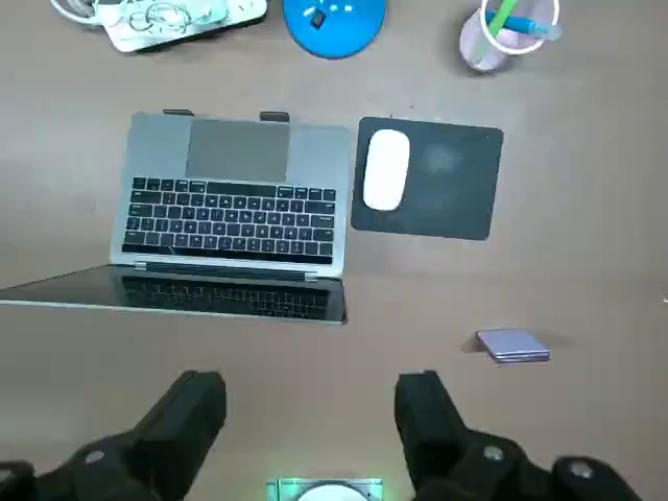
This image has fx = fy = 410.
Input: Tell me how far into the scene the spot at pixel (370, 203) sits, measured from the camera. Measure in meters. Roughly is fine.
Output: Approximately 0.58 m.
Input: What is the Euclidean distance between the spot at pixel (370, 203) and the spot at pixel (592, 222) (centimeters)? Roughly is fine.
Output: Approximately 34 cm.
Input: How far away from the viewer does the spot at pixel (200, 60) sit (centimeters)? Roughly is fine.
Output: Approximately 56 cm.
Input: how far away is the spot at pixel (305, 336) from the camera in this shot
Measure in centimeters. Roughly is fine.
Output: Approximately 64 cm.
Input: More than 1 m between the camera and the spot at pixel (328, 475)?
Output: Nope.
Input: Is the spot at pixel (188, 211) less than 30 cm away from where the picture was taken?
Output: Nope.
